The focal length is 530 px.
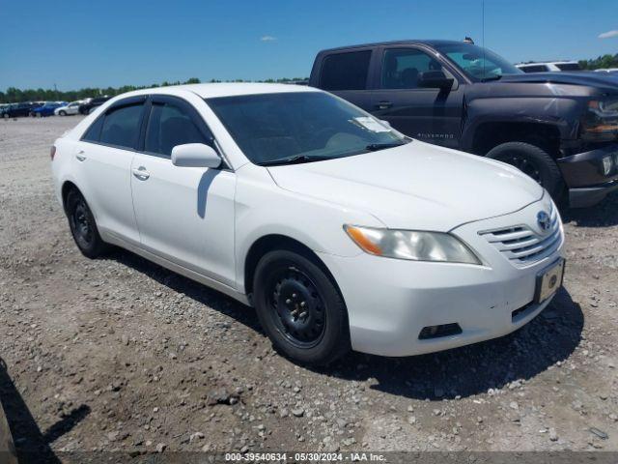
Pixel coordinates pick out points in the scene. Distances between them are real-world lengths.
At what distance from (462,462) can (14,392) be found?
8.19ft

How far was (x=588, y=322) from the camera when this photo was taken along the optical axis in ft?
11.4

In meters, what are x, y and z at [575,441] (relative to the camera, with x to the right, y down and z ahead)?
(1.22, 0.96, 2.43)

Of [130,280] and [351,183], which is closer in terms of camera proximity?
[351,183]

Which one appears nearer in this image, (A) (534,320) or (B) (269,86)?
(A) (534,320)

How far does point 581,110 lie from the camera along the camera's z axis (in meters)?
4.89

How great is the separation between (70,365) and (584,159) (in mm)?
4574

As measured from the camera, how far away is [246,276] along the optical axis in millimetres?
3279

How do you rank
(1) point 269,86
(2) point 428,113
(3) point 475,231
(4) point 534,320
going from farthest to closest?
(2) point 428,113
(1) point 269,86
(4) point 534,320
(3) point 475,231

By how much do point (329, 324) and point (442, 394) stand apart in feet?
2.31

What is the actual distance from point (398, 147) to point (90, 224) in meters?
2.88

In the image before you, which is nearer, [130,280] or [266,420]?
[266,420]

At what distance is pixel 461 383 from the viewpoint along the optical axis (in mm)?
2900

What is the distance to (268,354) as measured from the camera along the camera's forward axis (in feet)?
10.7

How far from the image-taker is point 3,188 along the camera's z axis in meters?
9.07

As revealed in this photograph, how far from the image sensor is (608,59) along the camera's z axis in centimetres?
2644

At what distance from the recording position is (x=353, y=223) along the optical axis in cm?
268

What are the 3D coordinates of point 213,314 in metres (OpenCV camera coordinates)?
(-0.69, 0.60, 3.81)

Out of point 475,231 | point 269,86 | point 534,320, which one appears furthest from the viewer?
point 269,86

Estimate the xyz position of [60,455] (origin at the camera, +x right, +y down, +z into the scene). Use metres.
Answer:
(-1.20, 1.07, 2.54)

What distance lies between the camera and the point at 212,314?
381 cm

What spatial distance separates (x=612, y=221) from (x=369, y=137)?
2971 mm

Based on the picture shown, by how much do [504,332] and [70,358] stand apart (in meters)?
2.62
